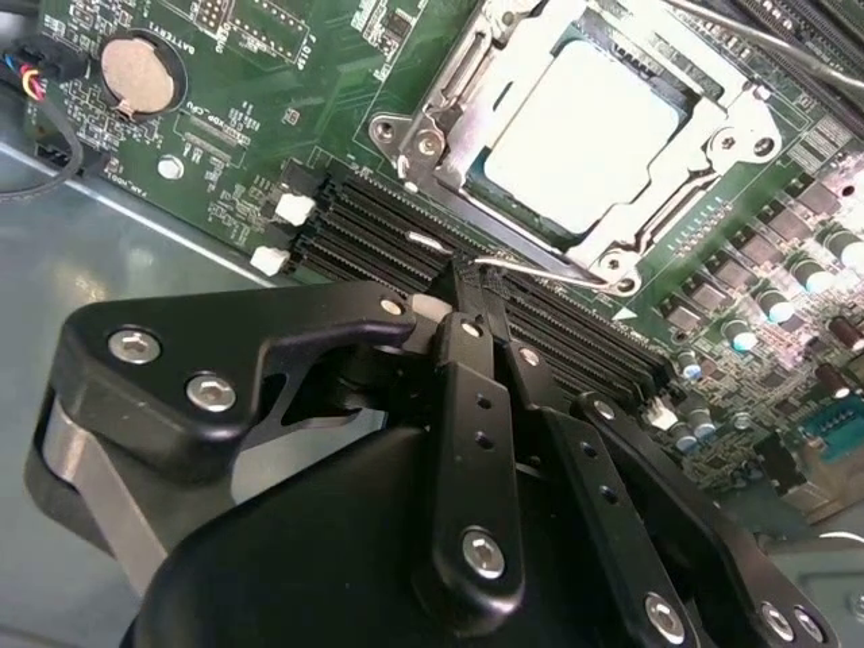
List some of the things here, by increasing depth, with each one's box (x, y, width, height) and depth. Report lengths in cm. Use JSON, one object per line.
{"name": "black cable", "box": [0, 97, 85, 105], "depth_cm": 14.5}
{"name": "green motherboard", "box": [42, 0, 822, 490], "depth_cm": 15.1}
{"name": "cylindrical capacitor", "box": [825, 228, 39, 42], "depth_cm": 16.1}
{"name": "cylindrical capacitor", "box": [792, 259, 42, 35], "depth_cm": 16.6}
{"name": "cylindrical capacitor", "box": [757, 289, 38, 35], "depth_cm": 17.3}
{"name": "cylindrical capacitor", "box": [829, 316, 35, 36], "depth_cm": 17.5}
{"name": "cylindrical capacitor", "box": [722, 320, 37, 32], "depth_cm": 18.0}
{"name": "cylindrical capacitor", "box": [678, 350, 24, 31], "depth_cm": 19.0}
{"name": "cylindrical capacitor", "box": [815, 363, 37, 37], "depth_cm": 19.1}
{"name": "cylindrical capacitor", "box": [687, 408, 30, 32], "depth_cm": 20.8}
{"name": "cylindrical capacitor", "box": [732, 412, 21, 19], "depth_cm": 21.1}
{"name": "cylindrical capacitor", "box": [670, 421, 28, 33], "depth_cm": 21.1}
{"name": "cylindrical capacitor", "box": [741, 460, 23, 22], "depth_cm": 22.3}
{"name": "cylindrical capacitor", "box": [729, 468, 19, 22], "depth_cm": 22.8}

